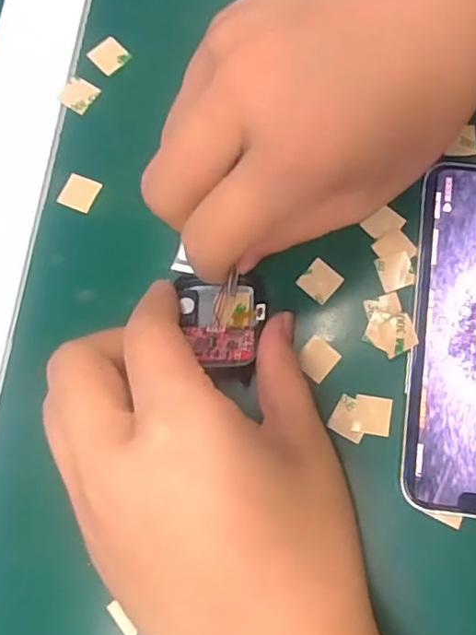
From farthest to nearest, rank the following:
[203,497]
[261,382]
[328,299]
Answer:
[328,299] → [261,382] → [203,497]

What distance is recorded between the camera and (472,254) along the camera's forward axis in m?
0.23

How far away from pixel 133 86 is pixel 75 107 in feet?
0.09

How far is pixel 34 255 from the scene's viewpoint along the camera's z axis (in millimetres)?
267

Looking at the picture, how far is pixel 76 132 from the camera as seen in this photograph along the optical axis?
279mm

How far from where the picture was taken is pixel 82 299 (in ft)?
0.86

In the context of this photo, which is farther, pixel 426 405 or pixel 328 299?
pixel 328 299

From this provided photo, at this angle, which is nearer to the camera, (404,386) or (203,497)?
(203,497)

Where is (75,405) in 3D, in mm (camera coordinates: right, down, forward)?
(-47, 27, 187)

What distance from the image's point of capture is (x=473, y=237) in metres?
0.23

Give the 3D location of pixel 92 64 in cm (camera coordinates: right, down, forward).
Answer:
(-6.5, -11.9, 28.5)

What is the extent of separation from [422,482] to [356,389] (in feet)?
0.15

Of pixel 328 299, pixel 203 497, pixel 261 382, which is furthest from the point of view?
pixel 328 299

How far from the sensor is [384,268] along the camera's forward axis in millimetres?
244

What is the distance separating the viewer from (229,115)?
0.17 m

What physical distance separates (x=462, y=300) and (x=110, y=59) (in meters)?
0.20

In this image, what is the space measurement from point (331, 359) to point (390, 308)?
3.3cm

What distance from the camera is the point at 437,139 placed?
0.19 meters

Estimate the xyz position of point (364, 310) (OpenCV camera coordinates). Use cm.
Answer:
(5.6, -0.3, 24.1)

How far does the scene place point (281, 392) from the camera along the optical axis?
8.32 inches

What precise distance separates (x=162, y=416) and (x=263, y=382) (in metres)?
0.06

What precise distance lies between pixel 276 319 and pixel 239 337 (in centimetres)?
1.6
